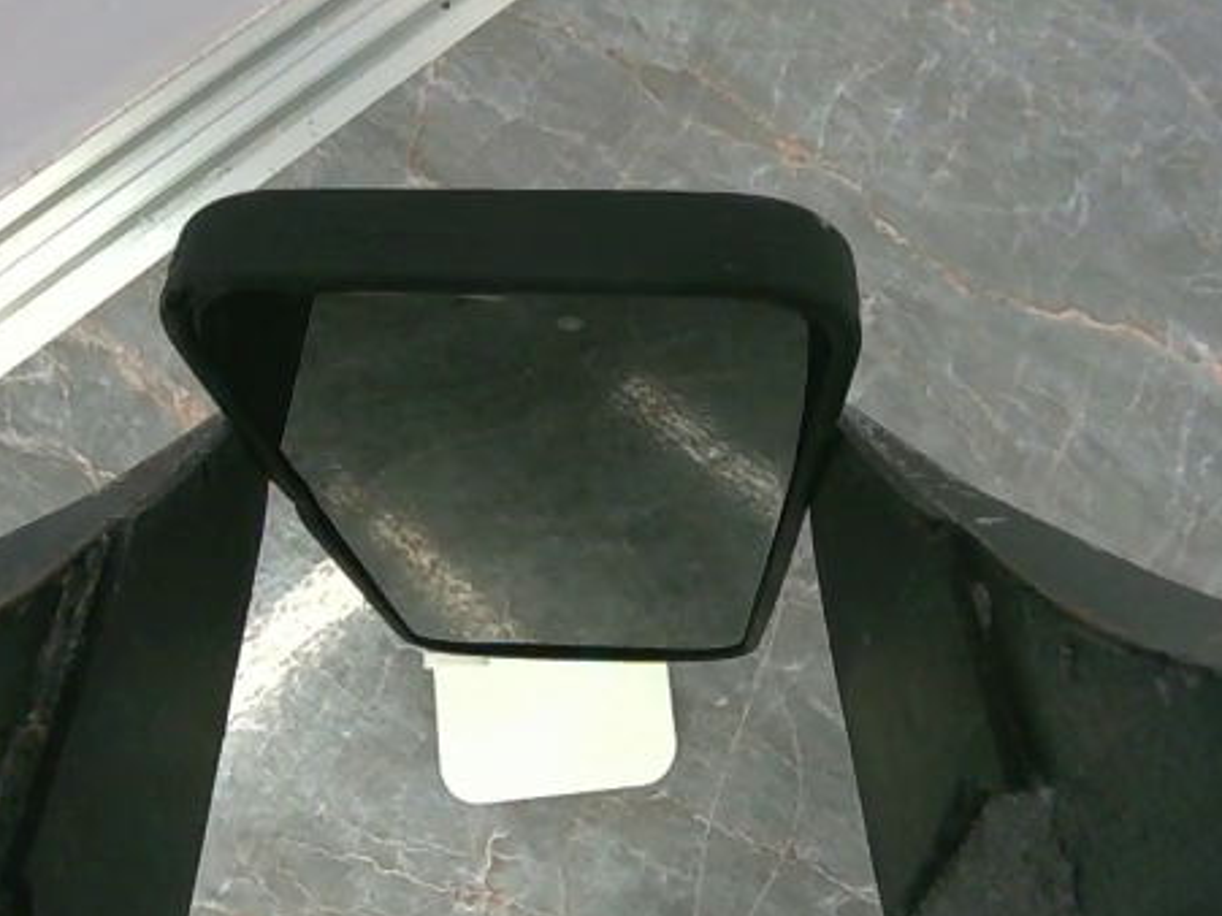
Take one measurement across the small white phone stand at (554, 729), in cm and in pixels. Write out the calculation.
True span ≈ 6.6 cm
Edges: (437, 729), (673, 729)
Span in pixels = 673 - 437 = 236 px
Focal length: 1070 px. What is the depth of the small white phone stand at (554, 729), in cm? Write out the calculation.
Distance from the camera = focal length * true span / span in pixels = 1070 * 6.6 / 236 = 29.9 cm
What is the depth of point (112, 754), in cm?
9.4
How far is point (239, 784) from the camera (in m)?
0.291
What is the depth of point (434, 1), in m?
0.387
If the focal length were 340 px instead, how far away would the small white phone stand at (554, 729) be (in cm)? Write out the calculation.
Distance from the camera = focal length * true span / span in pixels = 340 * 6.6 / 236 = 9.5 cm
